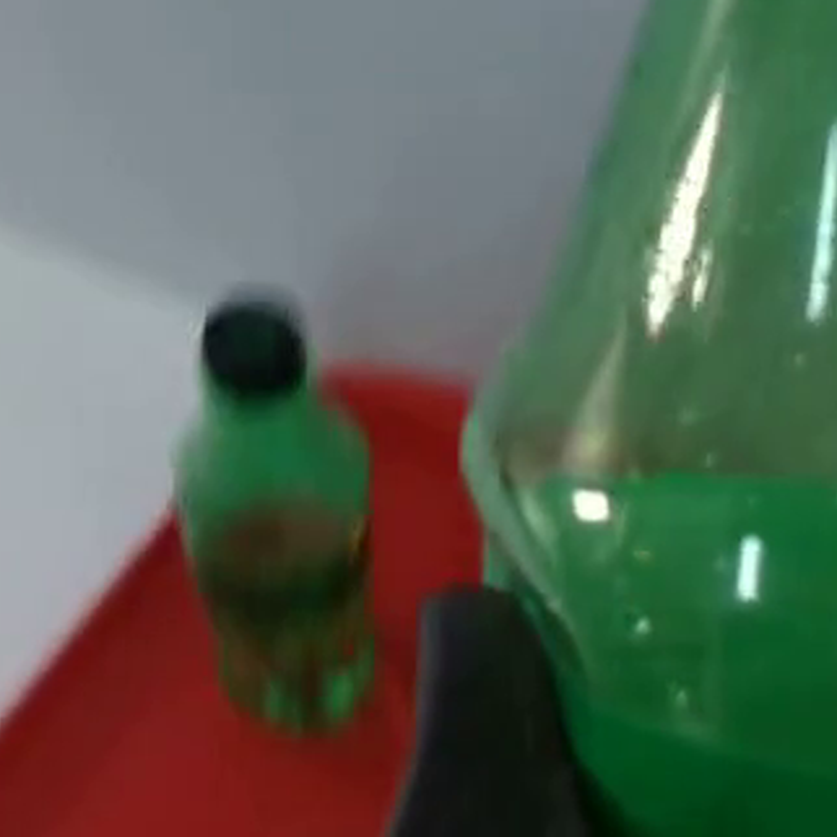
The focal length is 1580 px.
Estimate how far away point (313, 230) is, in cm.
64.0
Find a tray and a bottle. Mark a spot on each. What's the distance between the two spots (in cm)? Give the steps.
Tray: at (126, 744), depth ~ 61.3 cm
Bottle: at (269, 466), depth ~ 45.9 cm
Gap in the image plane ~ 13.7 cm
Depth gap = 61.3 - 45.9 = 15.4 cm
Distance = sqrt(gap in the image plane**2 + depth gap**2) = sqrt(13.7**2 + 15.4**2) = 20.6 cm
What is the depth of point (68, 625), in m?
0.65
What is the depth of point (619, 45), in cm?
47.2
